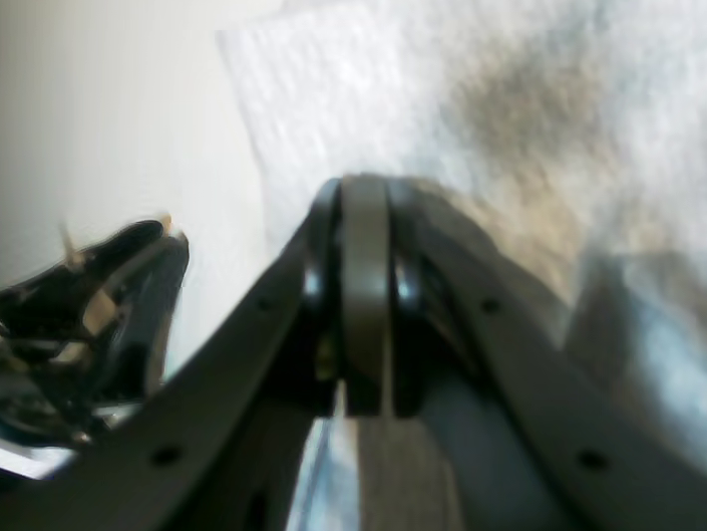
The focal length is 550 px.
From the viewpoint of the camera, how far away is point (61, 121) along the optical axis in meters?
0.403

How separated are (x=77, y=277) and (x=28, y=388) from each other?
0.055m

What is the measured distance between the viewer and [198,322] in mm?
281

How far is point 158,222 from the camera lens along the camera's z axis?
0.944 feet

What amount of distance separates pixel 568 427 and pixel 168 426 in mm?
45

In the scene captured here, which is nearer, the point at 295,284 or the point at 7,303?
the point at 295,284

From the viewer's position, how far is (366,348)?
94 mm

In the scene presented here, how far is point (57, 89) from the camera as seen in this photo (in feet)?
1.337

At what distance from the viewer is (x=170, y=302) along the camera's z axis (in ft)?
0.956

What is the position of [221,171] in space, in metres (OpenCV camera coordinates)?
(-0.061, -0.044, 0.260)

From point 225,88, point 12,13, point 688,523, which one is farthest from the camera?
point 12,13

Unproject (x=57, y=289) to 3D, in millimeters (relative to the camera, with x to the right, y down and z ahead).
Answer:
(-144, 12, 275)

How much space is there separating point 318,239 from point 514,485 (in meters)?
0.052

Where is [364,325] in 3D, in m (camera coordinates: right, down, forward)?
(0.002, 0.010, 0.093)

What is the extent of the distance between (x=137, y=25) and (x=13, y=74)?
0.234m

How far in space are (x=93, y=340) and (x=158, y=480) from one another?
239 mm

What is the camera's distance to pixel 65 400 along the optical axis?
10.35 inches

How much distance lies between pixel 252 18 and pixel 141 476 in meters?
0.225

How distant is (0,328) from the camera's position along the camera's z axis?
0.879ft

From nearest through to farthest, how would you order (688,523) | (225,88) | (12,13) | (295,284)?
(688,523)
(295,284)
(225,88)
(12,13)

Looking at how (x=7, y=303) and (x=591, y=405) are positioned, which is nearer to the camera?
(x=591, y=405)

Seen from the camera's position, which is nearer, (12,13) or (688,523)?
(688,523)

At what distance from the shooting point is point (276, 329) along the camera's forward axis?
80mm
